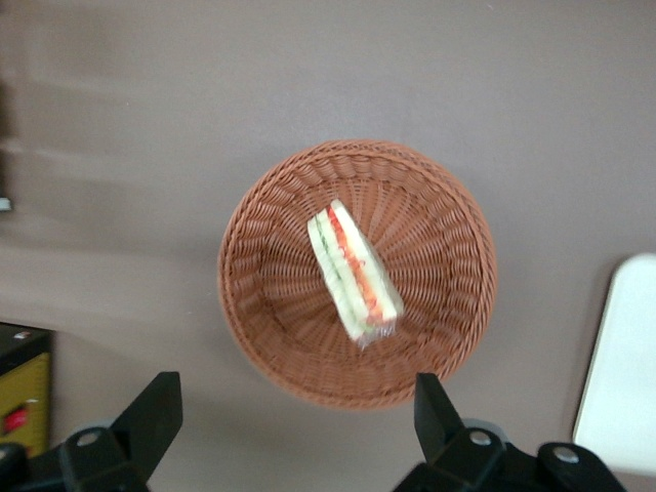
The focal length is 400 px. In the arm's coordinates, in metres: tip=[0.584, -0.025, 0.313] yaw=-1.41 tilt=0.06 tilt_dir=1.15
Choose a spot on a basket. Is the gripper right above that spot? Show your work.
Basket: at (256, 308)
Going straight down, the gripper lands at: (328, 274)
Gap right in the image ≈ -0.086 m
Gap up in the image ≈ -0.052 m
Image right, in the arm's axes = (cos(yaw), sin(yaw)) = (cos(-1.41), sin(-1.41)) = (0.160, -0.987)
Image up, in the arm's axes = (-sin(yaw), cos(yaw)) = (0.987, 0.160)
Move = gap right * image right + gap up * image up = -0.086 * (0.160, -0.987) + (-0.052) * (0.987, 0.160) = (-0.065, 0.077) m
Target = tip + move = (0.584, -0.025) + (-0.065, 0.077) = (0.519, 0.052) m
Distance to move = sqrt((-0.065)^2 + 0.077^2) = 0.101 m
Lined up (within 0.02 m)? 0.101 >= 0.02, so no
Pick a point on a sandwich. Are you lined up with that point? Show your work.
Sandwich: at (355, 272)
Going straight down, the gripper lands at: (328, 274)
Gap right in the image ≈ 0.026 m
Gap up in the image ≈ 0.004 m
Image right, in the arm's axes = (cos(yaw), sin(yaw)) = (cos(-1.41), sin(-1.41)) = (0.160, -0.987)
Image up, in the arm's axes = (-sin(yaw), cos(yaw)) = (0.987, 0.160)
Move = gap right * image right + gap up * image up = 0.026 * (0.160, -0.987) + 0.004 * (0.987, 0.160) = (0.008, -0.025) m
Target = tip + move = (0.584, -0.025) + (0.008, -0.025) = (0.592, -0.050) m
Distance to move = sqrt(0.008^2 + (-0.025)^2) = 0.026 m
Lined up (within 0.02 m)? 0.026 >= 0.02, so no
